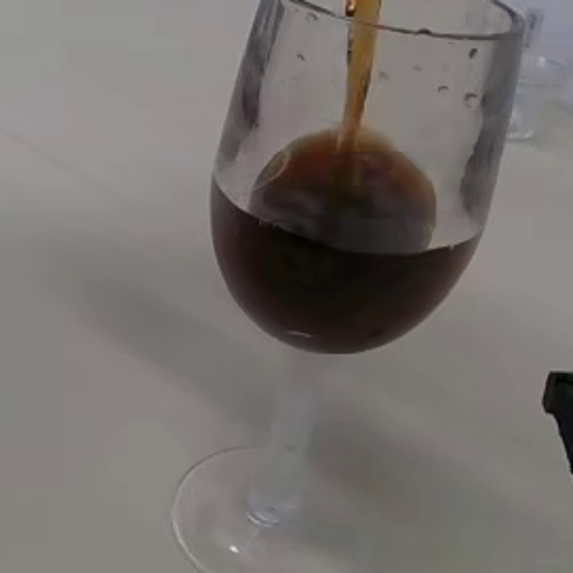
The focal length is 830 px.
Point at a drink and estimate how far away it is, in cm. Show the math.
Location: (329, 262)
Edges: (251, 314), (414, 164)
Apparent size = sqrt((414 - 251)^2 + (314 - 164)^2) = 222 px
Actual size ≈ 5.7 cm
Depth = focal length * actual size / apparent size = 830 * 5.7 / 222 = 21.3 cm
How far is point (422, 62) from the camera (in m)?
0.175
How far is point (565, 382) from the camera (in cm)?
10.1
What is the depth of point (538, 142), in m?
0.607
